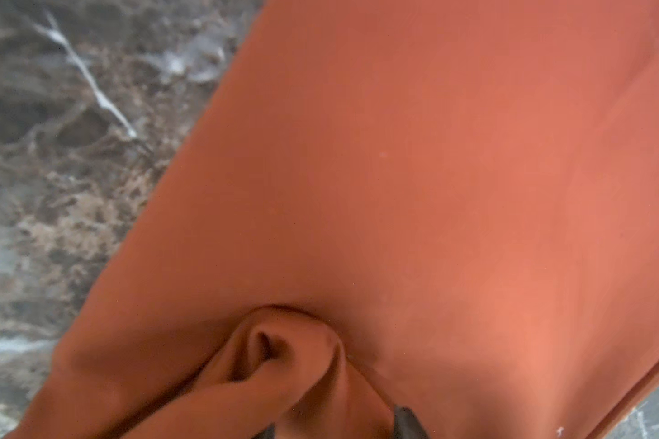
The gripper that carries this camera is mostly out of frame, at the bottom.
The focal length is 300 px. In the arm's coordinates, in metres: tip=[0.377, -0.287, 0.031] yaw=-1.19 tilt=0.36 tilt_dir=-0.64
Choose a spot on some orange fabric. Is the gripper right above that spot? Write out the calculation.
Orange fabric: at (433, 180)
Going straight down, the gripper lands at: (329, 418)
Error right in the picture ~ 0.034 m
Error up in the picture ~ 0.069 m
Picture right, in the arm's axes = (cos(yaw), sin(yaw)) = (cos(-1.19), sin(-1.19)) = (0.372, -0.928)
Picture up, in the arm's axes = (-sin(yaw), cos(yaw)) = (0.928, 0.372)
Move = error right * picture right + error up * picture up = 0.034 * (0.372, -0.928) + 0.069 * (0.928, 0.372) = (0.077, -0.006) m
Goal = tip + move = (0.377, -0.287) + (0.077, -0.006) = (0.454, -0.293) m
Length of the move = sqrt(0.077**2 + (-0.006)**2) = 0.077 m
Lined up (within 0.02 m)? 0.077 >= 0.02, so no
